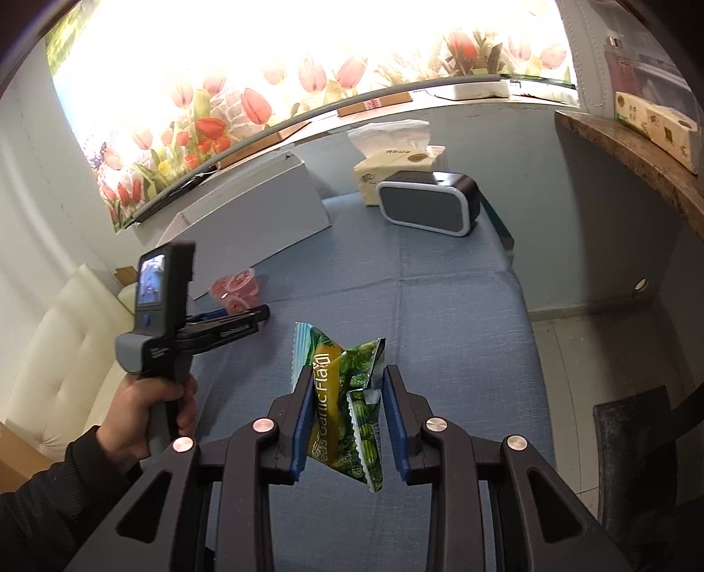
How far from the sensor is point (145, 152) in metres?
0.53

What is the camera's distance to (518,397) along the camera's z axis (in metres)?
0.17

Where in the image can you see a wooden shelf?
[638, 163]

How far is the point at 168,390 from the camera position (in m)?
0.18

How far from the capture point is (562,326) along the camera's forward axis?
2.504 ft

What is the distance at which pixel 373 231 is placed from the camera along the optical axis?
15.37 inches

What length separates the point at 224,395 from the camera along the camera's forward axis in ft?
0.88

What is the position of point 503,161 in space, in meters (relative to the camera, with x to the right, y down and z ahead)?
(0.351, -0.321, 0.476)

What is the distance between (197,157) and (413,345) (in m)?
0.69

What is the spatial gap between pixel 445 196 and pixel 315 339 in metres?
0.25

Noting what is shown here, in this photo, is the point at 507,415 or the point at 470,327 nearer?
the point at 507,415

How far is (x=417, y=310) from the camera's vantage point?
26.3 centimetres

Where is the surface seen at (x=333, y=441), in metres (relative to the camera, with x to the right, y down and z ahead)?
(-0.006, 0.056, 0.101)

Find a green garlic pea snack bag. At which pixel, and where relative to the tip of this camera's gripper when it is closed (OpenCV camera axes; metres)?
(347, 396), offset (-0.001, -0.001, -0.028)

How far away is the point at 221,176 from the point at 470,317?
71.2cm

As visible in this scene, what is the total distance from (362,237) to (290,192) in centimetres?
13.3

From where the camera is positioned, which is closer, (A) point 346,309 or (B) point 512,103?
(A) point 346,309

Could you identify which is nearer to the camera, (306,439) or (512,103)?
(306,439)

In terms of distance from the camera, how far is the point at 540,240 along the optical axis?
0.59 metres

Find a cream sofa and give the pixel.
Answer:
[74,352]

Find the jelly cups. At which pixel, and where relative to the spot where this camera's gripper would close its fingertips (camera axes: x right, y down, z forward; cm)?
[237, 290], offset (-15.1, -5.5, 21.8)
